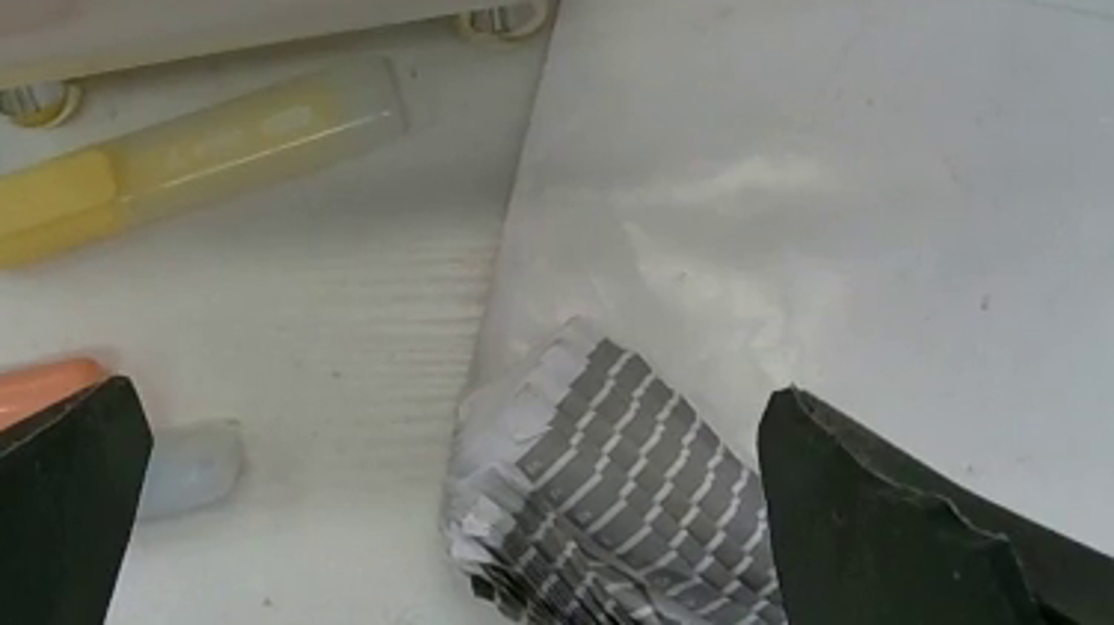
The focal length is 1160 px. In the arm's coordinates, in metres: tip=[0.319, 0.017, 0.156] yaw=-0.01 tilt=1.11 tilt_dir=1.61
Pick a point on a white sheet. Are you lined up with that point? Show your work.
White sheet: at (973, 211)
Spot straight below the gripper: (518, 471)
Offset right in the image ≈ 0.110 m
Offset up in the image ≈ 0.065 m
Image right, in the arm's axes = (cos(yaw), sin(yaw)) = (cos(-0.01), sin(-0.01)) = (1.000, -0.010)
Image up, in the arm's axes = (-sin(yaw), cos(yaw)) = (0.010, 1.000)
Move = offset right · image right + offset up · image up = 0.110 · (1.000, -0.010) + 0.065 · (0.010, 1.000) = (0.111, 0.064) m
Target = tip + move = (0.319, 0.017) + (0.111, 0.064) = (0.430, 0.081) m
Distance to move = √(0.111² + 0.064²) = 0.128 m
Lined up (within 0.02 m)? 0.128 ≥ 0.02, so no
